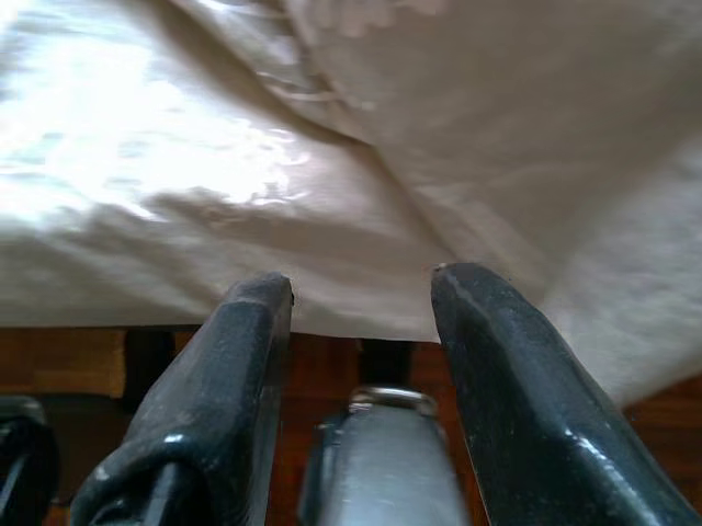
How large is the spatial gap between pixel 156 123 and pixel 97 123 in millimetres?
31

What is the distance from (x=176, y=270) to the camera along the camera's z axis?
231 mm

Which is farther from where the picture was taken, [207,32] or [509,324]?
[207,32]

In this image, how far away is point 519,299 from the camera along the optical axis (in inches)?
2.89

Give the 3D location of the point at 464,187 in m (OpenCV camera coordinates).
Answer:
(0.048, -0.029, 0.184)

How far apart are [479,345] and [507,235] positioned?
122 mm

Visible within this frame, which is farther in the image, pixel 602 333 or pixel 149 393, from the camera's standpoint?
pixel 602 333

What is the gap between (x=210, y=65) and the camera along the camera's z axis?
0.215 metres

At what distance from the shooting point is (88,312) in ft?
0.825

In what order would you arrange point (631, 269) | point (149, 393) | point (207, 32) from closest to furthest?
point (149, 393) < point (631, 269) < point (207, 32)

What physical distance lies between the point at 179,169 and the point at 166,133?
19 millimetres

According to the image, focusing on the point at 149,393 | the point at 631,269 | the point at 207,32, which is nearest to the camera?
the point at 149,393

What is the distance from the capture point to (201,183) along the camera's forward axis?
21.5 cm

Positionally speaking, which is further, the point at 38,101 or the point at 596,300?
the point at 38,101

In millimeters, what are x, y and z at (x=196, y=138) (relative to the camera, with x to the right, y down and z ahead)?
(-74, -58, 216)

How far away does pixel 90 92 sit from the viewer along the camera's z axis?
0.221m

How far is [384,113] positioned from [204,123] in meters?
0.089

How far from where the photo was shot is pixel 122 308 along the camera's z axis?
9.78 inches

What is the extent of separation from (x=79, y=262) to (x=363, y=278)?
148mm

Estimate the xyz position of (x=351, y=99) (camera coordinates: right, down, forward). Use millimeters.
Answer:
(1, -72, 201)

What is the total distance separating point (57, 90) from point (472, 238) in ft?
0.712

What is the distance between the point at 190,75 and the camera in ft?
0.707

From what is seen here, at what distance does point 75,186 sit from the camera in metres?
0.221
